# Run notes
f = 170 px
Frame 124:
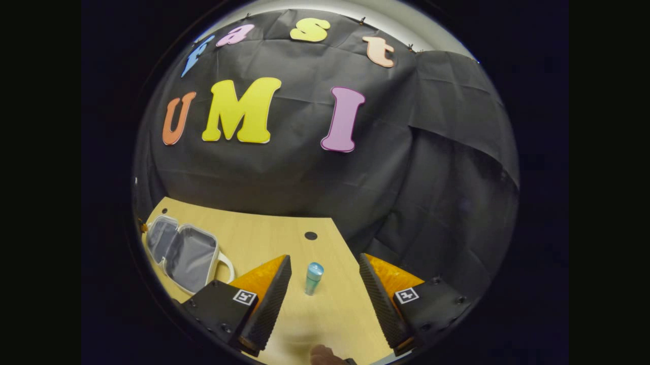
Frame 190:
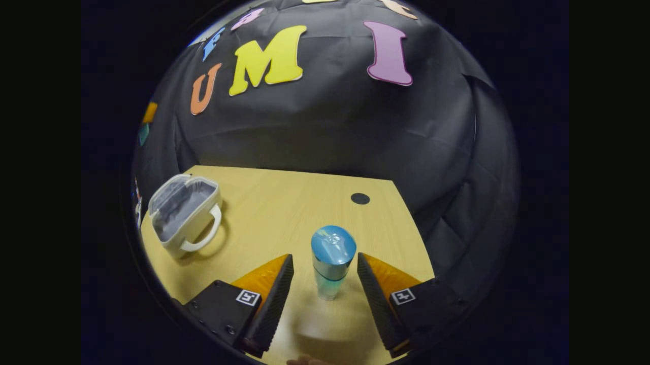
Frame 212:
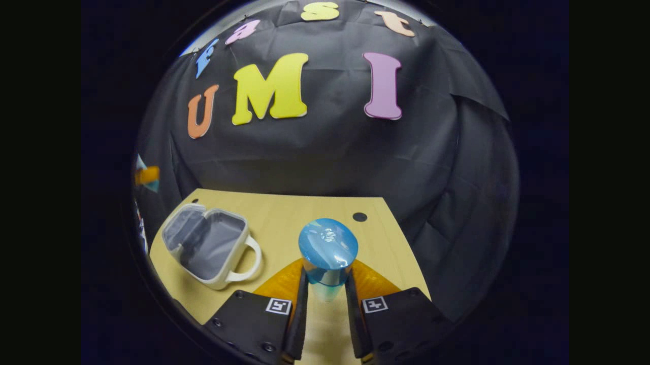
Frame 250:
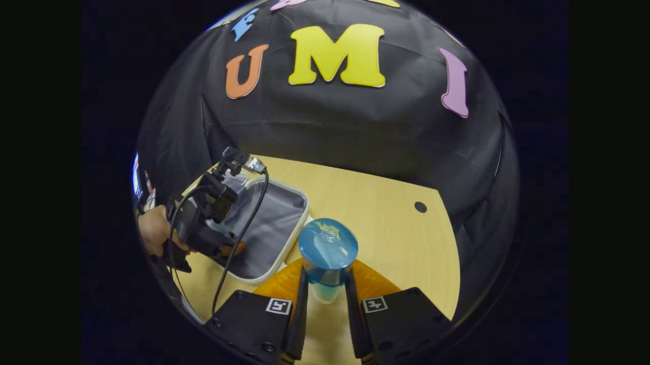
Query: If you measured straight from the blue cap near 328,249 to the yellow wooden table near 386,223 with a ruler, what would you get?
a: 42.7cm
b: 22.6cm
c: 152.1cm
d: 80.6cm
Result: a
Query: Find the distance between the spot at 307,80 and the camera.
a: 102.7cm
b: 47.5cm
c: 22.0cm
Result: b
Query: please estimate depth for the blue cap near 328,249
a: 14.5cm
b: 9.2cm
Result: b
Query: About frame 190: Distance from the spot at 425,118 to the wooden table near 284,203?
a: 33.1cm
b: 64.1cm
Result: b
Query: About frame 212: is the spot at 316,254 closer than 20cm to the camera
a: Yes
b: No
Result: a
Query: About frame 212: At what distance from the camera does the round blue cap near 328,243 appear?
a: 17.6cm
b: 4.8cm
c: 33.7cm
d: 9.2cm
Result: d
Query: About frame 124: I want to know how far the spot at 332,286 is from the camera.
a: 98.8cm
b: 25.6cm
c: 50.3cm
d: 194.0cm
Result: c
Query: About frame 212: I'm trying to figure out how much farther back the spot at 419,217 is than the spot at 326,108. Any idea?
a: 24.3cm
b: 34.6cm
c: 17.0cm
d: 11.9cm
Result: b
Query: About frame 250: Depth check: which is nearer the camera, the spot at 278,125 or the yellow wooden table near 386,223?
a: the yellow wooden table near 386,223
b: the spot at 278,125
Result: a
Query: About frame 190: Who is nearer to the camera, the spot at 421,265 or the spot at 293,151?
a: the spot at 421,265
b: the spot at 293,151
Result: a
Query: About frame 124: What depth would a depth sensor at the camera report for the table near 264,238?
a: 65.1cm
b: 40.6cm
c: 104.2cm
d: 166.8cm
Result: a
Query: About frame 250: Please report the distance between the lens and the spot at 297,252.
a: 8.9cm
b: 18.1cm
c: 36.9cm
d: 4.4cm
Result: c
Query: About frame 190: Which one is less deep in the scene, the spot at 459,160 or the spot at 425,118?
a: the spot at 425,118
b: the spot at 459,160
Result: a
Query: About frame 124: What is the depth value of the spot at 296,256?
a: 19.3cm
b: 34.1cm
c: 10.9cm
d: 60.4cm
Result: d
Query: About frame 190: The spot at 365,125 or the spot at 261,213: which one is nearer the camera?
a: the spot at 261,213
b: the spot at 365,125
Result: a
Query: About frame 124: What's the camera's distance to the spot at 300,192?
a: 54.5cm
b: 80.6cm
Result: b
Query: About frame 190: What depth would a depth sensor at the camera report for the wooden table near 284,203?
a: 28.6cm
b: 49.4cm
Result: b
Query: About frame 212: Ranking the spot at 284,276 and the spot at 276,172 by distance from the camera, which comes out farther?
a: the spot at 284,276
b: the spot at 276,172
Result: b
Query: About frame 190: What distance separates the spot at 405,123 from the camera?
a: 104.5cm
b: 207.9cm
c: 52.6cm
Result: c
